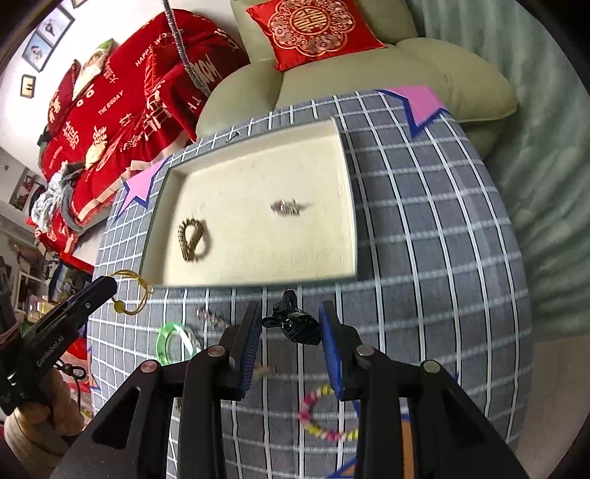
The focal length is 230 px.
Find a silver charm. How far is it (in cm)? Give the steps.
Location: (283, 208)
Edge pixels: (270, 207), (300, 207)
Size in the image = 300 − 270 = 30 px
Actual size ≈ 3.5 cm
Distance from the camera = focal length × actual size ÷ size in the image = 230 × 3.5 ÷ 30 = 26.8 cm
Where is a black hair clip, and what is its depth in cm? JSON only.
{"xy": [299, 326], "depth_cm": 12.0}
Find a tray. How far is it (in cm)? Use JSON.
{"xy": [228, 188], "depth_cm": 30.4}
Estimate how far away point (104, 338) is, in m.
0.310
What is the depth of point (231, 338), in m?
0.085
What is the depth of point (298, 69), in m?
0.586
